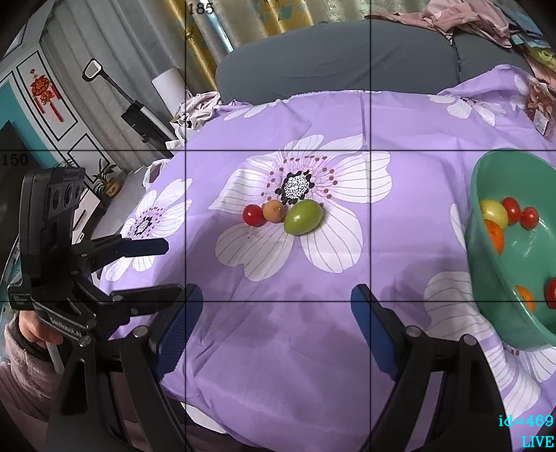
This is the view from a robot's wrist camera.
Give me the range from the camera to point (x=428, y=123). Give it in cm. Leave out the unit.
28.6
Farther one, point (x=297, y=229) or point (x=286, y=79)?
point (x=286, y=79)
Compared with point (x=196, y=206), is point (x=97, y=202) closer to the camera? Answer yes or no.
no
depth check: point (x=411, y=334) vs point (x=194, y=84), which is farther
point (x=194, y=84)
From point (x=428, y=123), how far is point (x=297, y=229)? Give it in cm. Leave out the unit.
31.1
